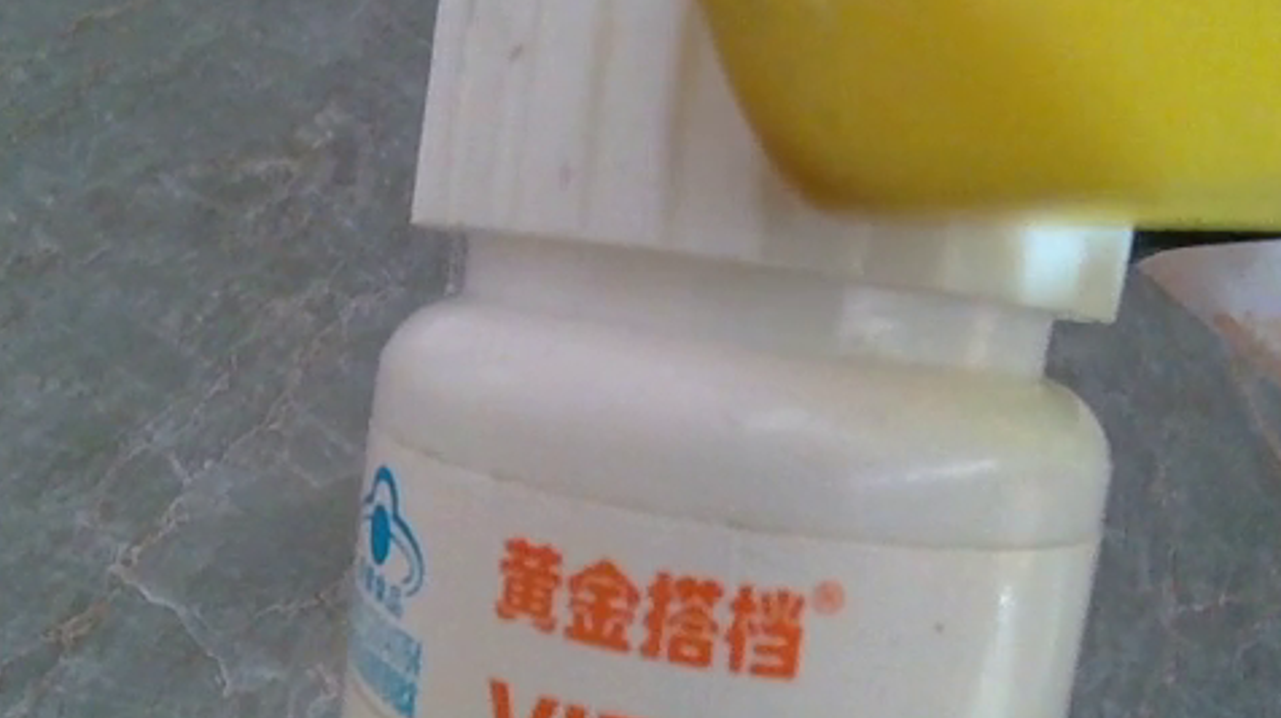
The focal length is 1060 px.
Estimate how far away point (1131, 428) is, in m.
0.48
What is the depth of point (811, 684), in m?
0.05
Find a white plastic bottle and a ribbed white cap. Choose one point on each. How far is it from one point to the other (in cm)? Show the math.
White plastic bottle: pixel (736, 509), depth ≈ 5.1 cm
Ribbed white cap: pixel (585, 122), depth ≈ 5.3 cm
Offset across the image ≈ 2.1 cm
Depth offset = 5.3 − 5.1 = 0.2 cm
Distance = √(offset across the image² + depth offset²) = √(2.1² + 0.2²) = 2.1 cm
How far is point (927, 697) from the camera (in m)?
0.05
